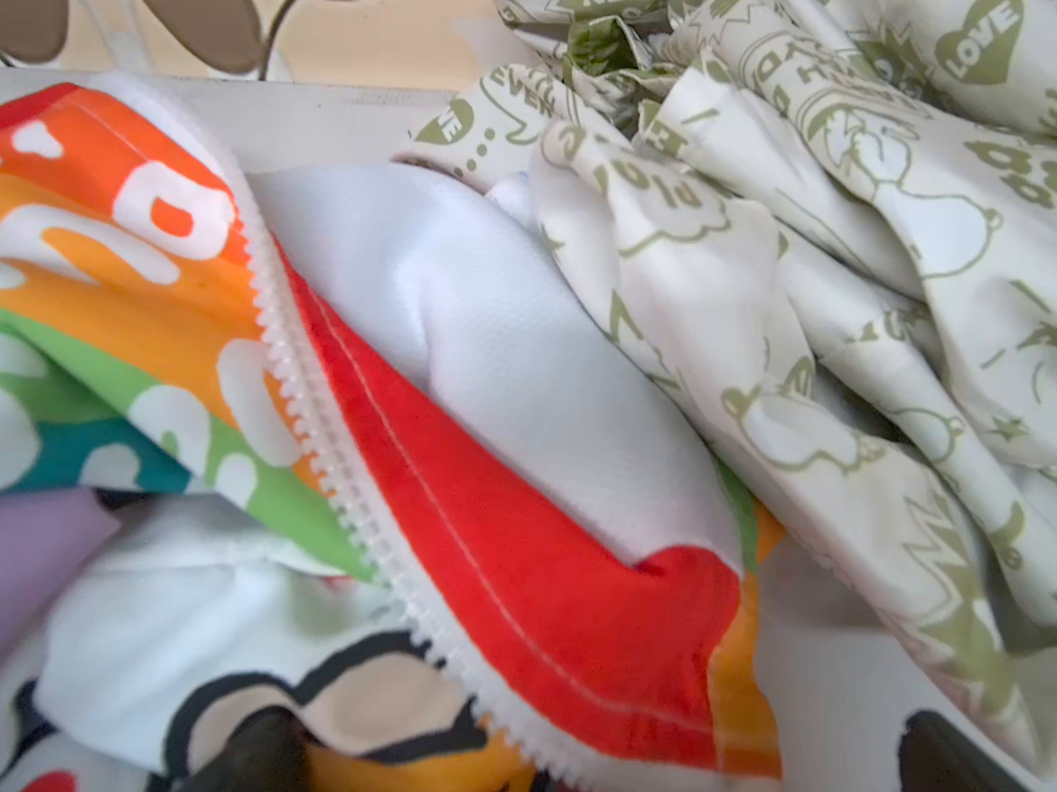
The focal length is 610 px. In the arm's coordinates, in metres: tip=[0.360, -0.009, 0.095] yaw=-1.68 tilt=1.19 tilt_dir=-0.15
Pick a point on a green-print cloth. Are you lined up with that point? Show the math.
Green-print cloth: at (1012, 312)
Going straight down, the gripper lands at: (584, 766)
Gap right in the picture ≈ 0.096 m
Gap up in the picture ≈ 0.081 m
Picture right, in the arm's axes = (cos(yaw), sin(yaw)) = (cos(-1.68), sin(-1.68)) = (-0.109, -0.994)
Picture up, in the arm's axes = (-sin(yaw), cos(yaw)) = (0.994, -0.109)
Move = gap right × picture right + gap up × picture up = 0.096 × (-0.109, -0.994) + 0.081 × (0.994, -0.109) = (0.070, -0.104) m
New position = tip + move = (0.360, -0.009) + (0.070, -0.104) = (0.430, -0.113) m
Length of the move = √(0.070² + (-0.104)²) = 0.125 m
Lined up (within 0.02 m)? 0.125 ≥ 0.02, so no
